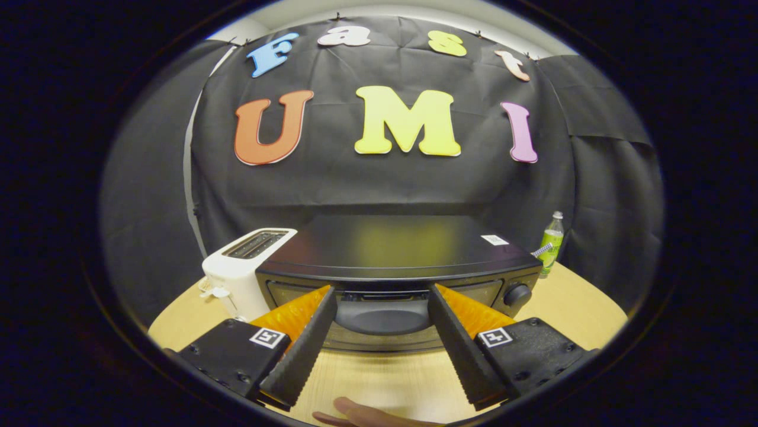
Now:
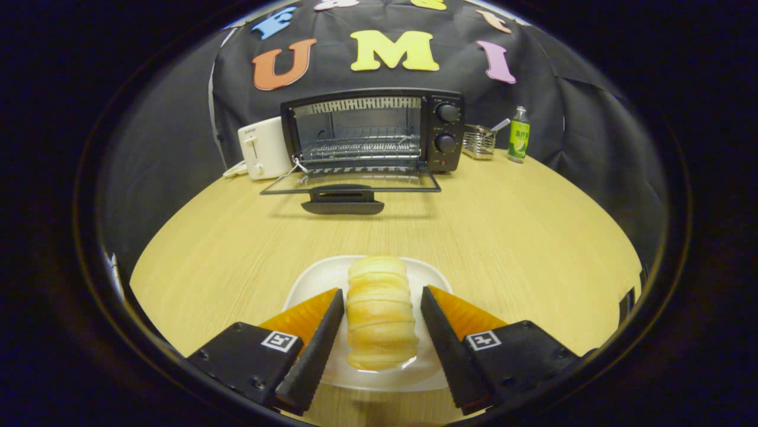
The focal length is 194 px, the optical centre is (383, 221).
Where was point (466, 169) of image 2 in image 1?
hidden
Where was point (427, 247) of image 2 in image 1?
out of view
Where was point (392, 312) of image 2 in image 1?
out of view
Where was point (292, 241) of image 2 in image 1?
out of view
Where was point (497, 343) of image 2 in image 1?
on the gripper
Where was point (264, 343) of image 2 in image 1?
on the gripper
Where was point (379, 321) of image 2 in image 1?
out of view
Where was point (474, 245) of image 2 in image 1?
out of view
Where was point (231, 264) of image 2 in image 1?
out of view
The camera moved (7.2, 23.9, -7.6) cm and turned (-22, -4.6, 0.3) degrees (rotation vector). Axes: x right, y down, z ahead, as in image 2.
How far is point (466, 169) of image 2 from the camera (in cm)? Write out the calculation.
Same point in image 1: hidden, so can't triangulate
Estimated depth ≈ 40.1 cm
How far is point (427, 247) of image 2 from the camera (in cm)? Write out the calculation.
Same point in image 1: out of view, so can't triangulate
Estimated depth ≈ 20.7 cm
